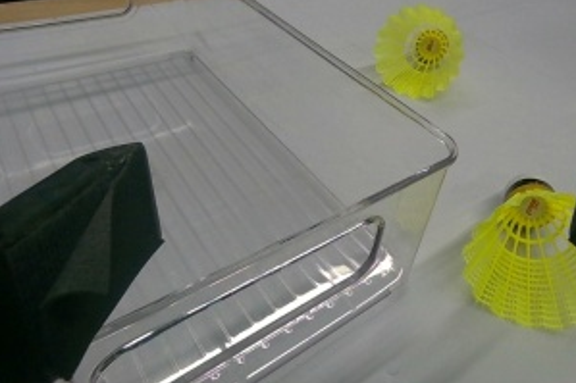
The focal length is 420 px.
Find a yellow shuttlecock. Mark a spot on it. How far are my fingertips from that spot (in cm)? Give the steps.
Where the fingertips would meet: at (363, 167), depth ≈ 10.8 cm
Yellow shuttlecock: at (420, 47), depth ≈ 31.0 cm
Ahead = object depth − fingertip depth = 31.0 − 10.8 = 20.2 cm
Right of the fingertips ≈ 5.1 cm
Down from the fingertips ≈ -9.8 cm
Distance = √(ahead² + right² + down²) = √(20.2² + 5.1² + (-9.8)²) = 23.0 cm
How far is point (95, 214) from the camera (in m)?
0.066
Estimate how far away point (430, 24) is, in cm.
29.2
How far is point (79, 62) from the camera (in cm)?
29.6
